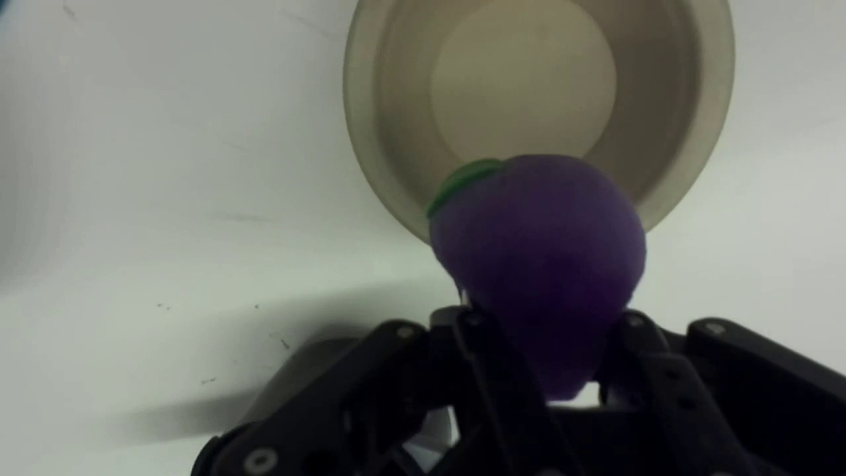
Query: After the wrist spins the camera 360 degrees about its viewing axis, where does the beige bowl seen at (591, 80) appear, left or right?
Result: right
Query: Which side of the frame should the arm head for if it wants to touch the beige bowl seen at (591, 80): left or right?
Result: right
